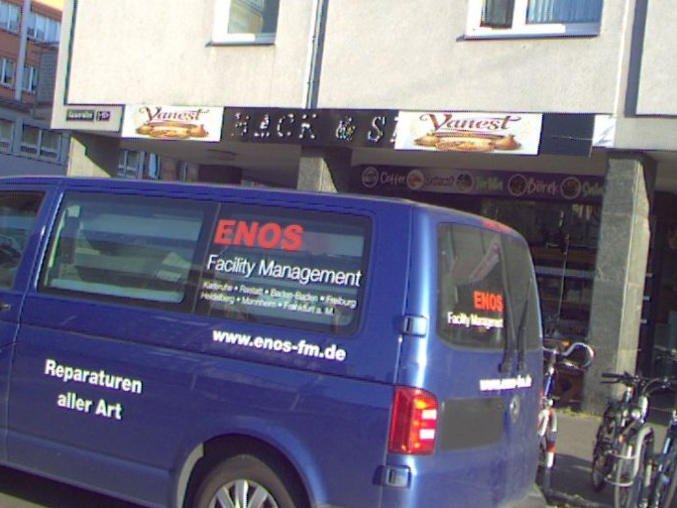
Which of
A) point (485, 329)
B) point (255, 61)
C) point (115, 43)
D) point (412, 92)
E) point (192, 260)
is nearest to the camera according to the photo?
point (485, 329)

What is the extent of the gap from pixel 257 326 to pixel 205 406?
1.48 feet

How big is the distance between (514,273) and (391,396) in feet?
4.27

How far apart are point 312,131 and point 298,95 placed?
561 mm

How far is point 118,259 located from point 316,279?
4.53 feet

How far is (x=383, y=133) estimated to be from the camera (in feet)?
43.8

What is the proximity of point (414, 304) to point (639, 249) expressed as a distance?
27.3ft

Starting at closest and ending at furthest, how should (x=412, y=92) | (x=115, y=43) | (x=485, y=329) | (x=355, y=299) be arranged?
1. (x=355, y=299)
2. (x=485, y=329)
3. (x=412, y=92)
4. (x=115, y=43)

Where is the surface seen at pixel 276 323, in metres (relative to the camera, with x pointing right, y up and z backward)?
(-0.30, -0.32, -4.66)

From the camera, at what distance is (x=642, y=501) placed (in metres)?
6.68

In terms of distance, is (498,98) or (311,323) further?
(498,98)

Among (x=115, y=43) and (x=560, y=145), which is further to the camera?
(x=115, y=43)

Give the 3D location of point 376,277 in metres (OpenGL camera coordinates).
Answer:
(0.17, -0.10, -4.43)

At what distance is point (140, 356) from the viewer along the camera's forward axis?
4909mm

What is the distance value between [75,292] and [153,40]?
11.0 m

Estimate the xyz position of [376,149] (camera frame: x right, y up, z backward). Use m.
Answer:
(0.55, 1.45, -14.23)

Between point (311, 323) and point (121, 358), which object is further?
point (121, 358)

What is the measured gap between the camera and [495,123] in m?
12.5

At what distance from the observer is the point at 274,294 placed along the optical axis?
463 centimetres

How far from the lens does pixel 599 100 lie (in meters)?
11.8

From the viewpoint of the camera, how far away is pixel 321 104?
45.4 feet

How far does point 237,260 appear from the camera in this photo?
191 inches

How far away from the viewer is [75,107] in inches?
646
